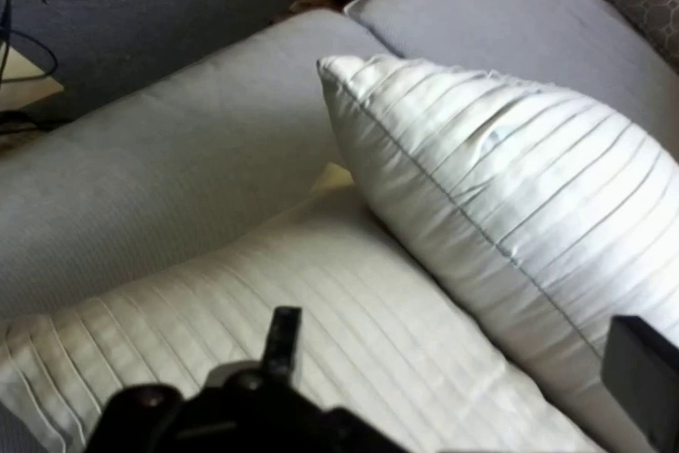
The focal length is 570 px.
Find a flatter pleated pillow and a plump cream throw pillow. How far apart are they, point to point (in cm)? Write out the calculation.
Flatter pleated pillow: at (363, 332), depth ≈ 27.8 cm
Plump cream throw pillow: at (534, 216), depth ≈ 28.9 cm
Offset across the image ≈ 10.5 cm
Depth offset = 28.9 - 27.8 = 1.1 cm
Total distance = √(offset across the image² + depth offset²) = √(10.5² + 1.1²) = 10.6 cm
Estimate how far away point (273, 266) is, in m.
0.29
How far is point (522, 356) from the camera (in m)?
0.31
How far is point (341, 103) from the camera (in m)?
0.28
